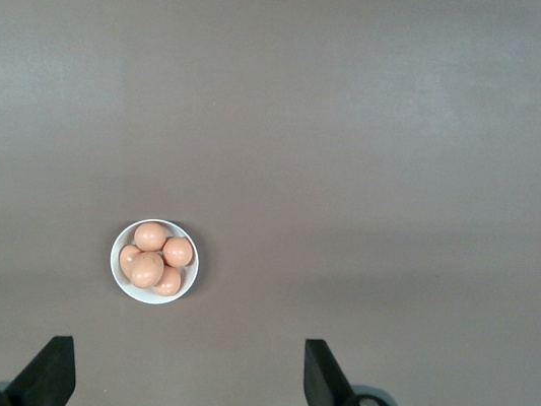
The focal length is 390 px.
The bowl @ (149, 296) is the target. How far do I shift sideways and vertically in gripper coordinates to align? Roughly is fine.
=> Move 0.08m left and 0.11m down.
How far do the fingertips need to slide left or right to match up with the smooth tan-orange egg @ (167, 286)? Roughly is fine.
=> 0.05m left, more or less.
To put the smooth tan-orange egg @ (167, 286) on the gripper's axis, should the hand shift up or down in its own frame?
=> You'd move down.
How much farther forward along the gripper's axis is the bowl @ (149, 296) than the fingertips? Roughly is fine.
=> That'd be 0.38m.
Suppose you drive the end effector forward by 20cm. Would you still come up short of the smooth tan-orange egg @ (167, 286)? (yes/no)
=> yes
